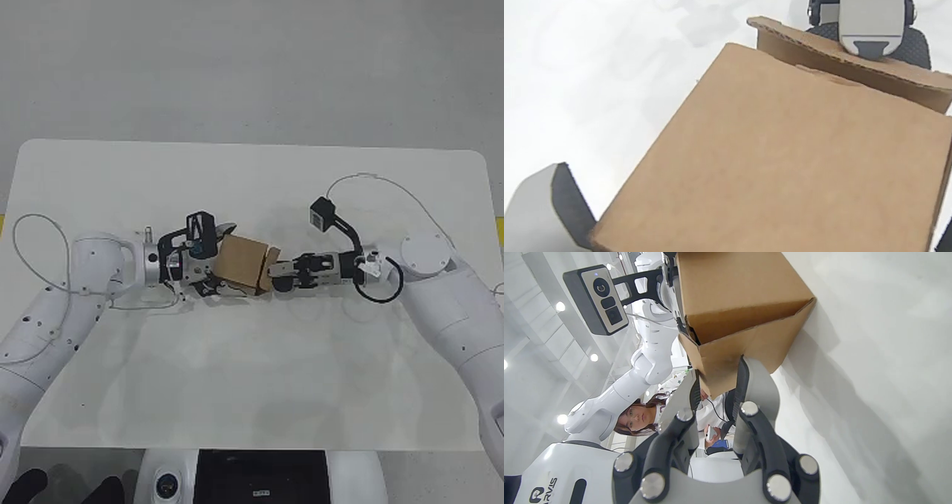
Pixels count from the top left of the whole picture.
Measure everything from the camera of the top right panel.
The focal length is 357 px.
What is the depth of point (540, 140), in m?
0.202
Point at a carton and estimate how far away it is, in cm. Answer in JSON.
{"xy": [802, 179], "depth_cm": 10.2}
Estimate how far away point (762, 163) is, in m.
0.103
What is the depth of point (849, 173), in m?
0.104
